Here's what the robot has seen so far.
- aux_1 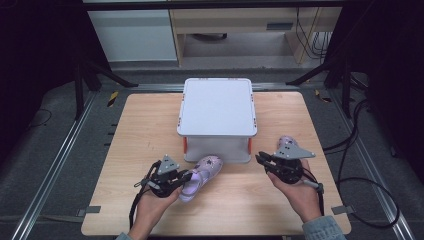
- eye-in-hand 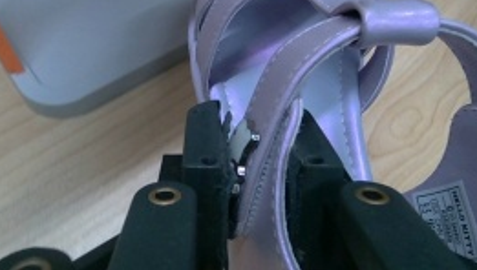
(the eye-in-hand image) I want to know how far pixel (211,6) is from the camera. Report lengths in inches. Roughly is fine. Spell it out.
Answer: Five inches.
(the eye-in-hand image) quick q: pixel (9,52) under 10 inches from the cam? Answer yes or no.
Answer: Yes.
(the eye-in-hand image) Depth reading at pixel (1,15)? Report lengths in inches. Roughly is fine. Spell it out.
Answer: Eight inches.
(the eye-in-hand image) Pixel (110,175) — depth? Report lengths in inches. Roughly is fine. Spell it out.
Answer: Seven inches.
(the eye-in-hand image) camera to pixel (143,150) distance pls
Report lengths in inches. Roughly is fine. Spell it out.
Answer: Seven inches.
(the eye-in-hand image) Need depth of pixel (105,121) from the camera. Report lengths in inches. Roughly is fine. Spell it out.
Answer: Seven inches.
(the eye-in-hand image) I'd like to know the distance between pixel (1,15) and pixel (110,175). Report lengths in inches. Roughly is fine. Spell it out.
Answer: Four inches.
